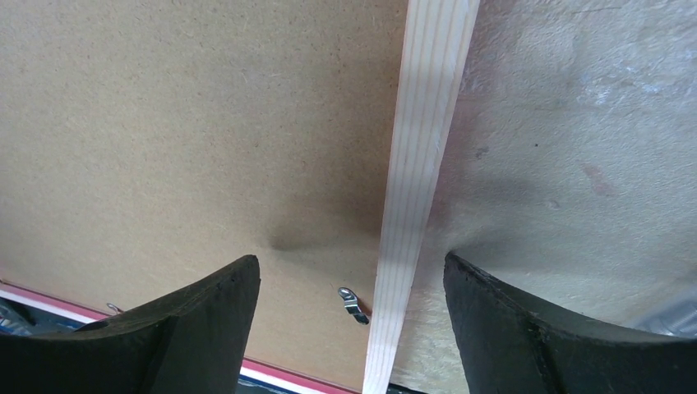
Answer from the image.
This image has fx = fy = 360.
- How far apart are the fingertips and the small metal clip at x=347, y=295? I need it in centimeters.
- 4.4 cm
